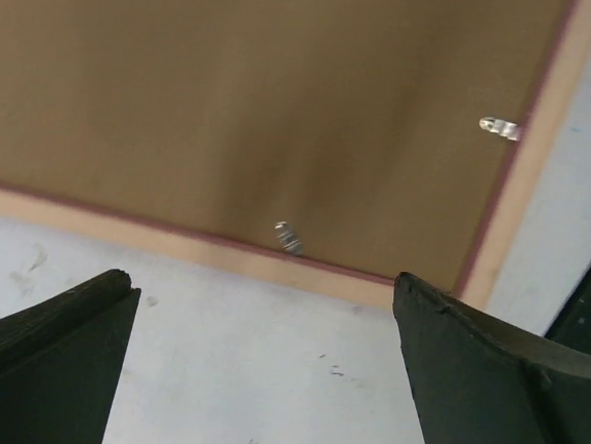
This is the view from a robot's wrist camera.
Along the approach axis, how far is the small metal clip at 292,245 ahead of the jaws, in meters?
0.082 meters
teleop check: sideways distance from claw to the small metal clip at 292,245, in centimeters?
right: 1.4 centimeters
